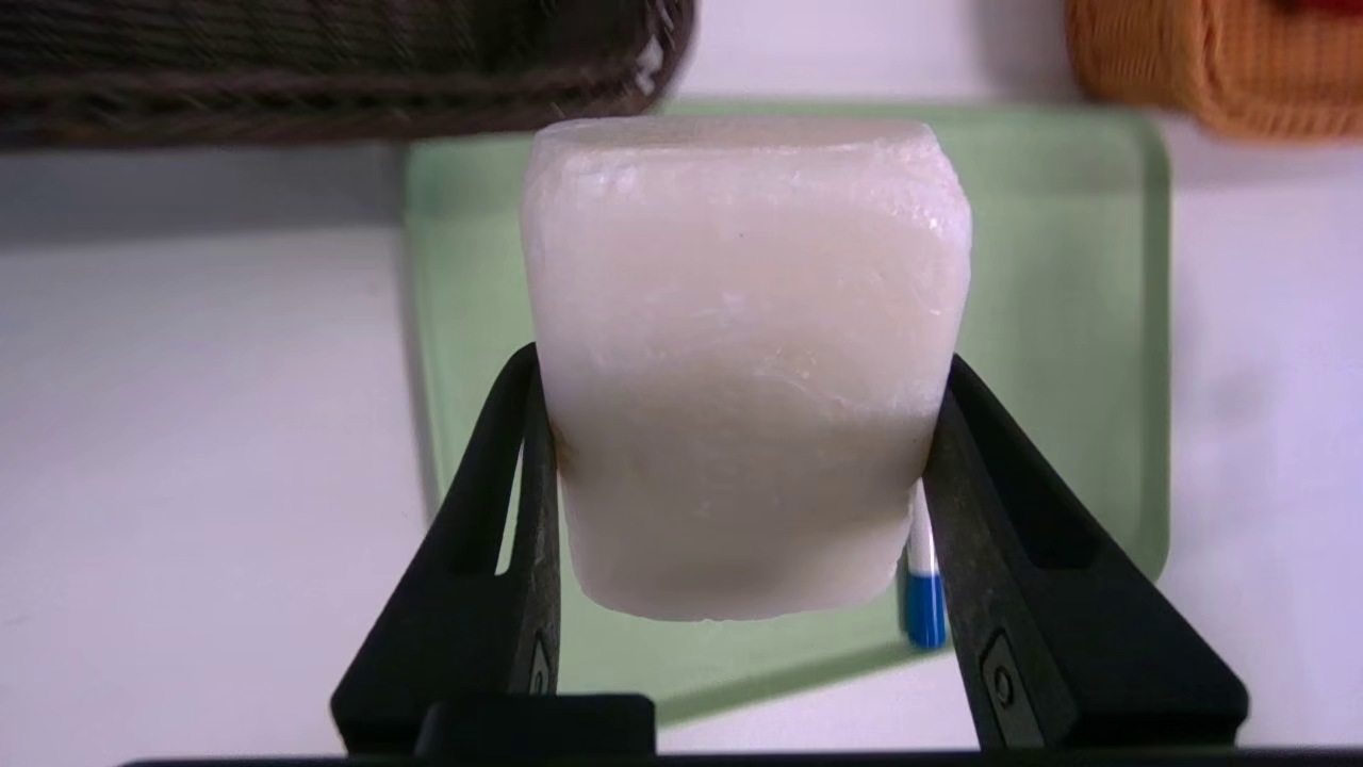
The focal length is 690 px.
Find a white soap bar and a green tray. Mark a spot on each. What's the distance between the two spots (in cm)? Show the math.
White soap bar: at (745, 241), depth ~ 8.5 cm
Green tray: at (1062, 168), depth ~ 35.8 cm
Offset in the image plane ~ 21.6 cm
Depth offset = 35.8 - 8.5 = 27.3 cm
Straight-line distance = sqrt(offset in the image plane**2 + depth offset**2) = sqrt(21.6**2 + 27.3**2) = 34.8 cm
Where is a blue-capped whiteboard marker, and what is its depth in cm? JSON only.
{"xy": [924, 600], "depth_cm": 33.4}
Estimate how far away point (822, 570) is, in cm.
11.0
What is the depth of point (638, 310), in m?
0.088
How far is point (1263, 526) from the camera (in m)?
0.426
